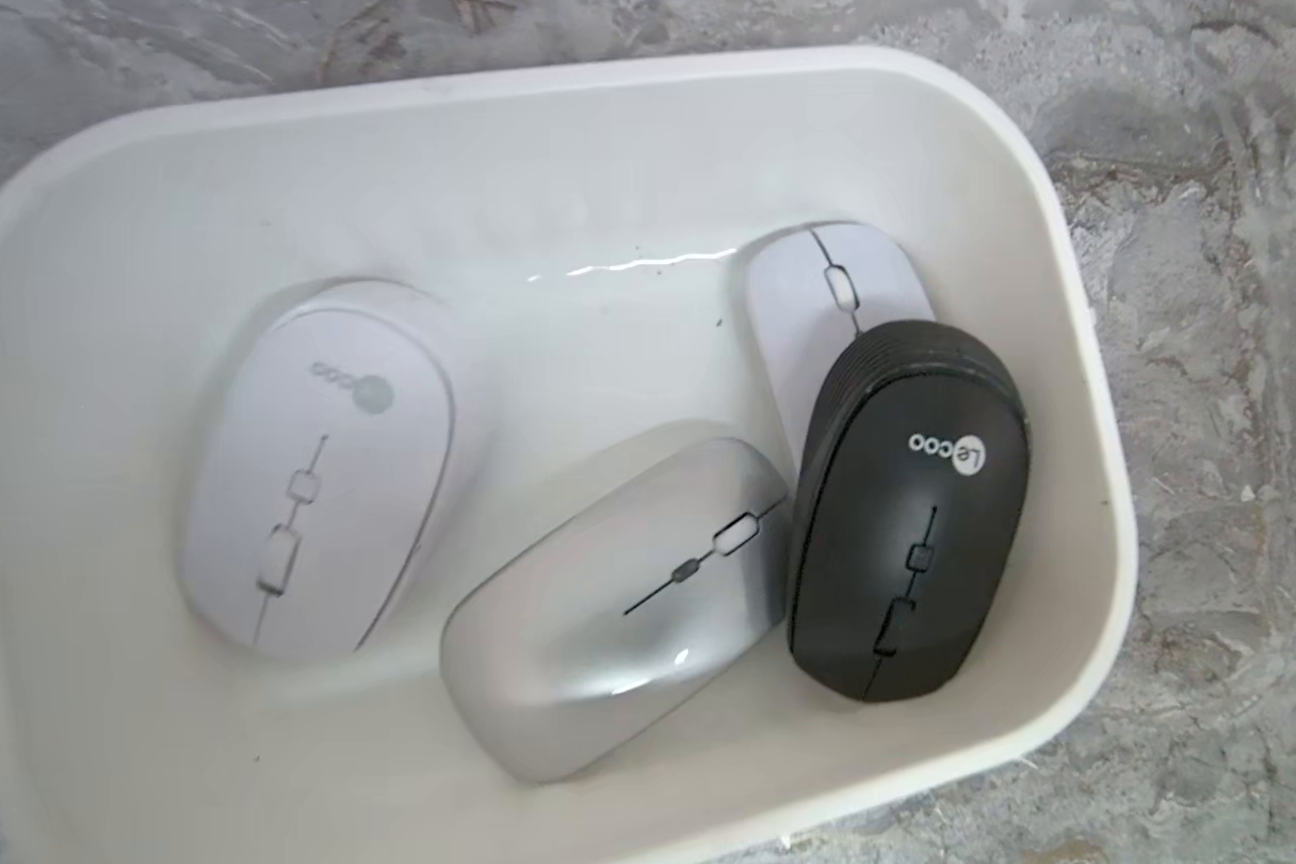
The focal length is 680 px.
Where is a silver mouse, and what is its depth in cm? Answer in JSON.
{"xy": [604, 605], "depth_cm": 19.8}
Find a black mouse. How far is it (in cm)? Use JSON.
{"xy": [913, 521], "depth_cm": 16.5}
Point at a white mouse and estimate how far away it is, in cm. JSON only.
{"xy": [321, 469], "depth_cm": 17.2}
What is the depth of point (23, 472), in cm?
13.8
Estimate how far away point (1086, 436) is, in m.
0.170
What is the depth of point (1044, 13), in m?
0.250
